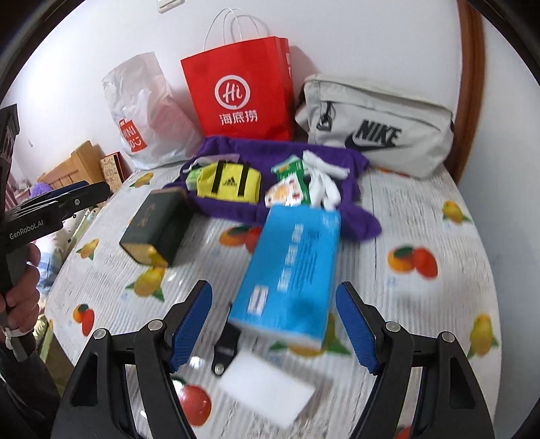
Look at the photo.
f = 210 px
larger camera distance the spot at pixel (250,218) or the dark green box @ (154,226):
The spot at pixel (250,218).
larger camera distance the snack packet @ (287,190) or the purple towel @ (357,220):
The snack packet.
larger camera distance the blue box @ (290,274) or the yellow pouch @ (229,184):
The yellow pouch.
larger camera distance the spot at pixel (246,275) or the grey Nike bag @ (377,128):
The grey Nike bag @ (377,128).
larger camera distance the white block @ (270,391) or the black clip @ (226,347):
The black clip.
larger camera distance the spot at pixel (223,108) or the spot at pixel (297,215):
The spot at pixel (223,108).
